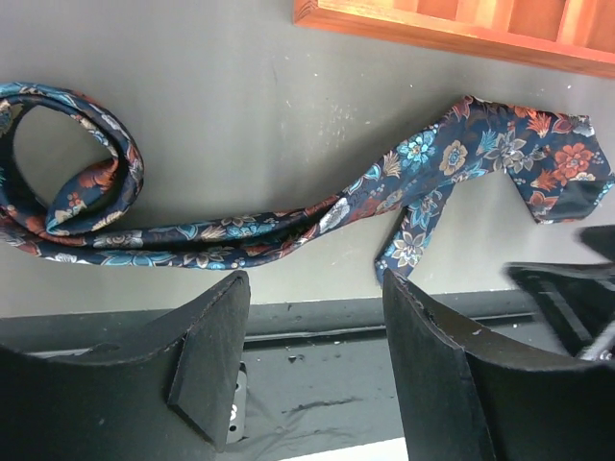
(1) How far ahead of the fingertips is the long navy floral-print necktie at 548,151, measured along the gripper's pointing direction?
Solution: 18.0 centimetres
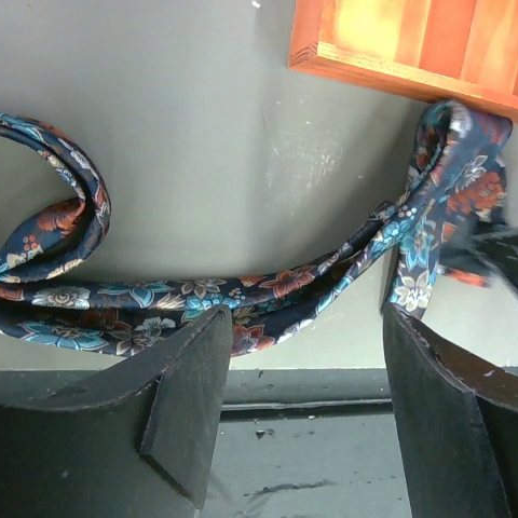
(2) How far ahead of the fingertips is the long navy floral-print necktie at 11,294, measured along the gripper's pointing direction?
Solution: 3.5 centimetres
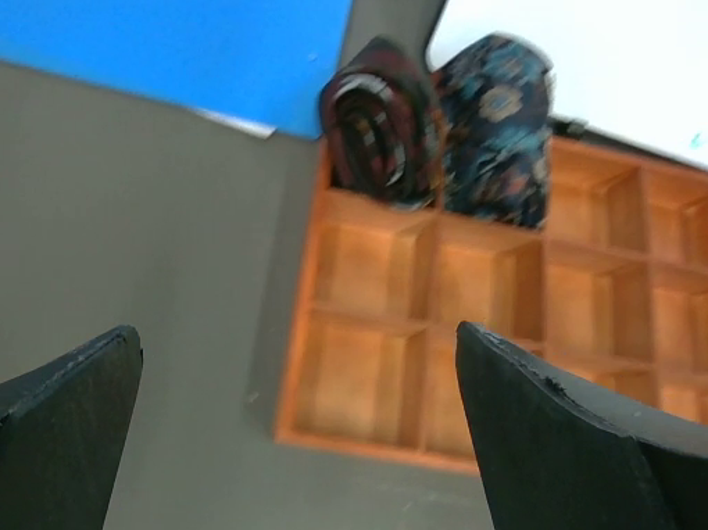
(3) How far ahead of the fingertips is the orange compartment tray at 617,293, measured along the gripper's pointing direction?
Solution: 18.2 centimetres
